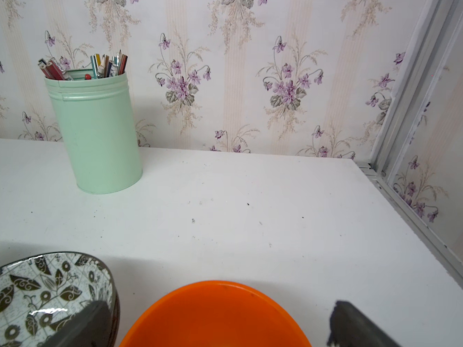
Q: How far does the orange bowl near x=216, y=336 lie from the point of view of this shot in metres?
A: 0.168m
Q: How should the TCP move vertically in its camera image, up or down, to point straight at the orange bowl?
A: down
